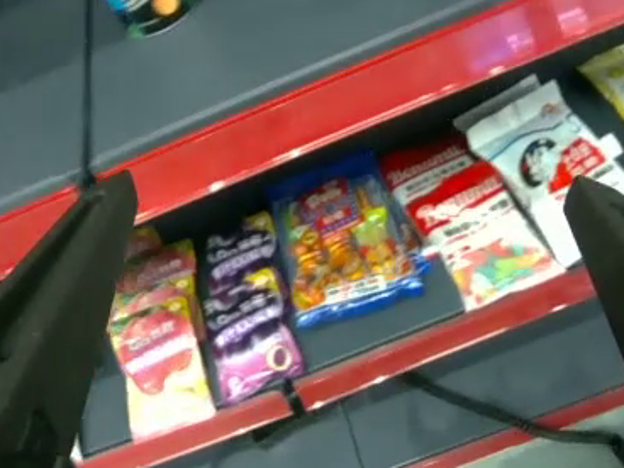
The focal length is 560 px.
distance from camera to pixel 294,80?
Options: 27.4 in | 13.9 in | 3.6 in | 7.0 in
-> 13.9 in
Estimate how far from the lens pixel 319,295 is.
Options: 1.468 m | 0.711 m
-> 0.711 m
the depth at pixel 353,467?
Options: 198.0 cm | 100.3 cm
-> 100.3 cm
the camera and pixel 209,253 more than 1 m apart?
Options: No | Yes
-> No
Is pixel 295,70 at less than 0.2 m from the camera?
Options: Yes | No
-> No
